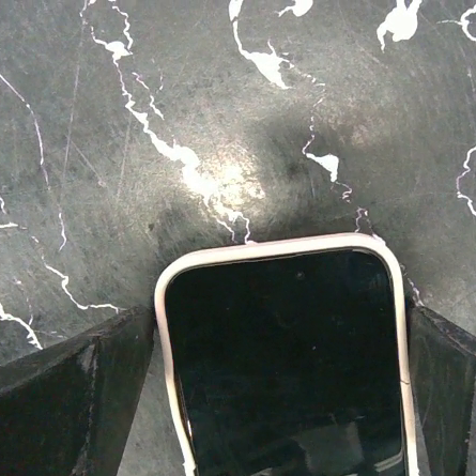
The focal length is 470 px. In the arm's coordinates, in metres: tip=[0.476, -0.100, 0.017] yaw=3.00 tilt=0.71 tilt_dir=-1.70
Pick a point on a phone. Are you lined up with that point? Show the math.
Phone: at (279, 312)
Where the gripper would land if lowered vertically: (276, 316)
Offset right in the picture ≈ 0.001 m
Offset up in the picture ≈ 0.002 m
Picture right, in the arm's axes = (cos(yaw), sin(yaw)) = (cos(3.00), sin(3.00)) = (-0.990, 0.141)
Picture up, in the arm's axes = (-sin(yaw), cos(yaw)) = (-0.141, -0.990)
Move = offset right * picture right + offset up * picture up = 0.001 * (-0.990, 0.141) + 0.002 * (-0.141, -0.990) = (-0.001, -0.002) m
Target = tip + move = (0.476, -0.100) + (-0.001, -0.002) = (0.475, -0.102) m
Length of the move = sqrt((-0.001)^2 + (-0.002)^2) = 0.002 m
Lined up (within 0.02 m)? 0.002 < 0.02, so yes
